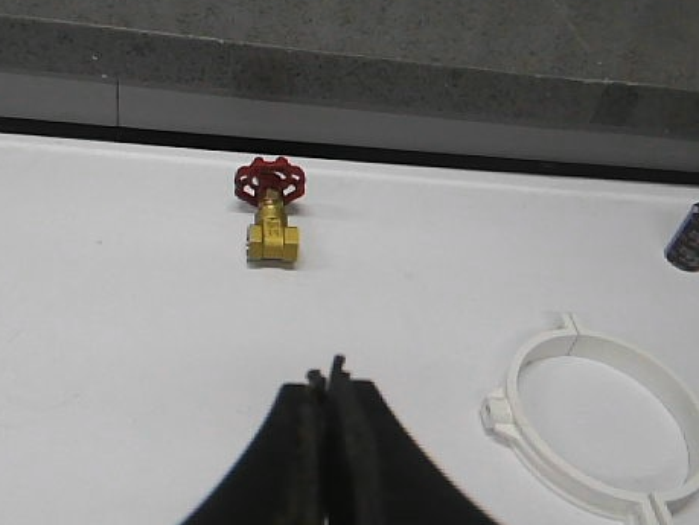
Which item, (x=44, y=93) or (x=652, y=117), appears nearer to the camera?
(x=44, y=93)

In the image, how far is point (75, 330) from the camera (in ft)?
1.45

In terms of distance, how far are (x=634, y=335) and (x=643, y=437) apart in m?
0.09

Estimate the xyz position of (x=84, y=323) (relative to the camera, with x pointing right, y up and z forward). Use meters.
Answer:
(-0.160, -0.037, 0.446)

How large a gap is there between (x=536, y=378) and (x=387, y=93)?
0.813ft

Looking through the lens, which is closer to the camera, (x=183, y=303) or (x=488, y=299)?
(x=183, y=303)

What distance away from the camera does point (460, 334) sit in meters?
0.50

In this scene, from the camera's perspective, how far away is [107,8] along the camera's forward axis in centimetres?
53.1

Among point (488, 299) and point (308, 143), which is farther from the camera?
point (308, 143)

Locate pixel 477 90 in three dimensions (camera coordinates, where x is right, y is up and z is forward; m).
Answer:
(0.100, 0.135, 0.592)

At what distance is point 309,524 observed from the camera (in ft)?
0.27

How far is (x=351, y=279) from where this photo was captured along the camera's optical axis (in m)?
0.52

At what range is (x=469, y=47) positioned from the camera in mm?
589

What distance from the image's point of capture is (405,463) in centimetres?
9.5

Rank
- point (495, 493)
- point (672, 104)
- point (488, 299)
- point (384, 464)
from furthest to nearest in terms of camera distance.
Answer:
point (672, 104) > point (488, 299) > point (495, 493) > point (384, 464)

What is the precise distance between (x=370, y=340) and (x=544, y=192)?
0.24 meters

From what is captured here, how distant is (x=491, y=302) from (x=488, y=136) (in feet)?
0.55

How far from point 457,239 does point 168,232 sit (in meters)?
0.22

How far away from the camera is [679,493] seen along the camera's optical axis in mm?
417

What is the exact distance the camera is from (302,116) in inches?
23.41

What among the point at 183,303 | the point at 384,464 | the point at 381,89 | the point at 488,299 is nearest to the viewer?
the point at 384,464

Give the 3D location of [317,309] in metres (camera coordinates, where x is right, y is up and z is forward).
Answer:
(-0.021, -0.031, 0.491)

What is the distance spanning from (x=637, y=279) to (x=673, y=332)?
5.3cm
